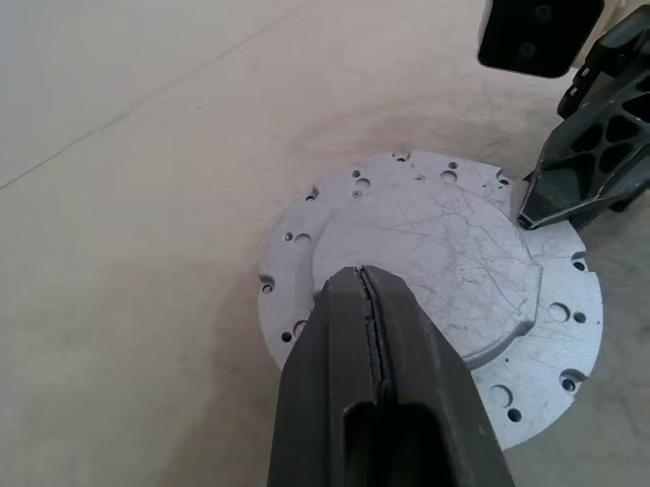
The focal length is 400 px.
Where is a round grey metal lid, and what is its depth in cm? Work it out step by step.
Position in the image: (511, 293)
Edges: (276, 225), (599, 343)
Apparent size = √((599 − 276)² + (343 − 225)²) = 344 px
True size ≈ 9.5 cm
Distance from the camera = focal length × true size / apparent size = 400 × 9.5 / 344 = 11.0 cm
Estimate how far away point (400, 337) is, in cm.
6.6
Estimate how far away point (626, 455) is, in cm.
11.2
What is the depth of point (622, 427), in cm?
11.6
